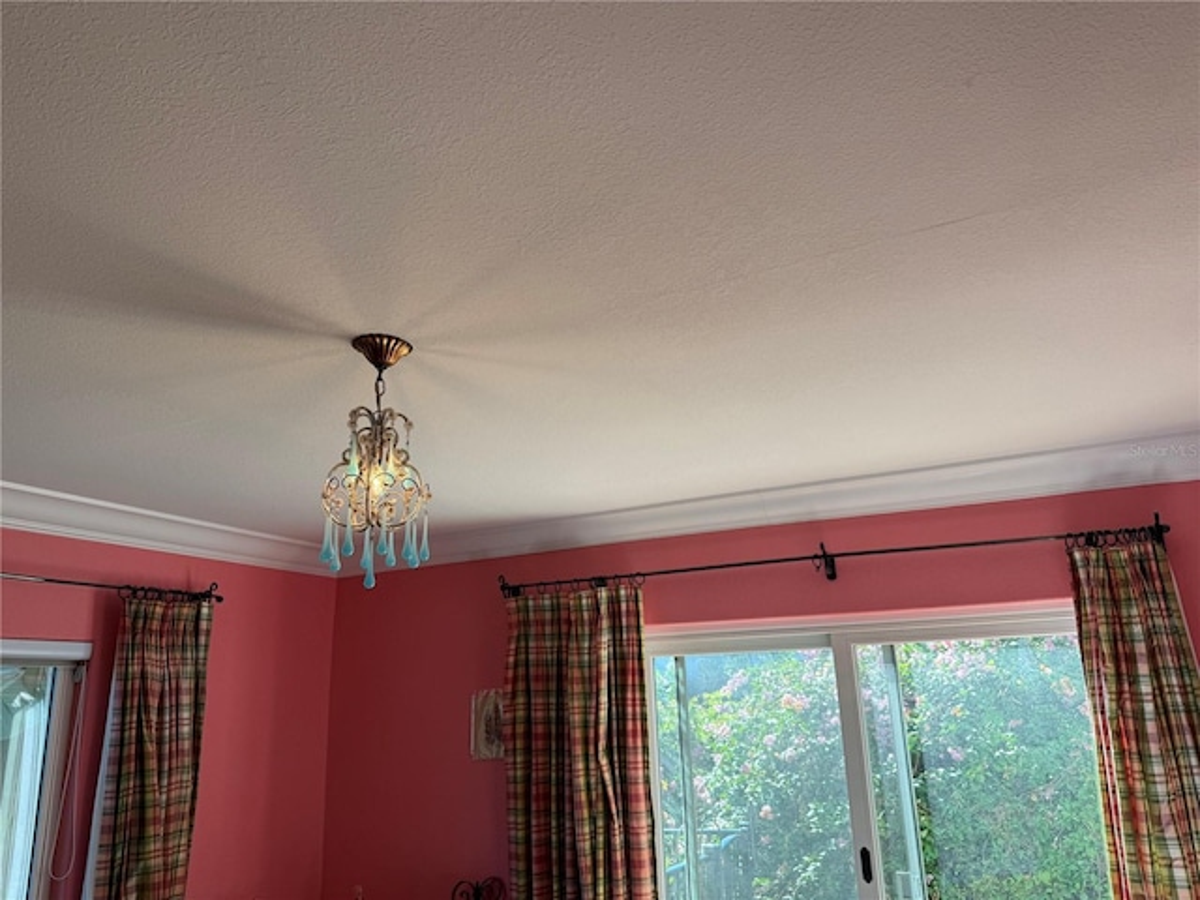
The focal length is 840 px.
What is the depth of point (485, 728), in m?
3.879
